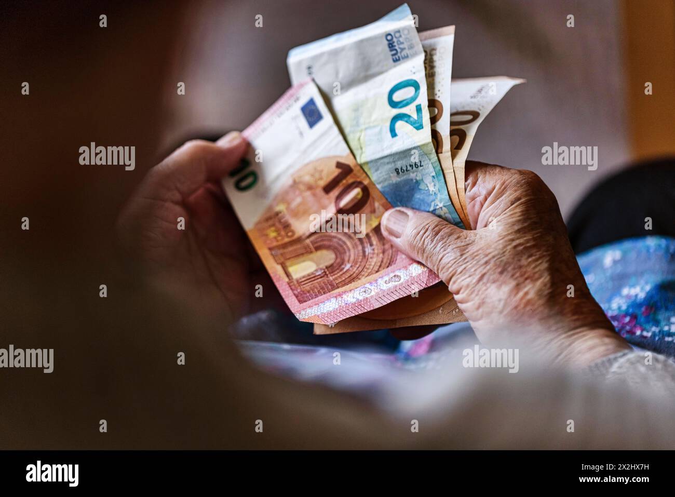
how far away is the euro banknote at (457, 143) from the camera in this shot
(in centimetres) Round it. Number only.
=> 32
How long is the euro banknote at (457, 143) physically in centimetres? Round it. Number only.
=> 13
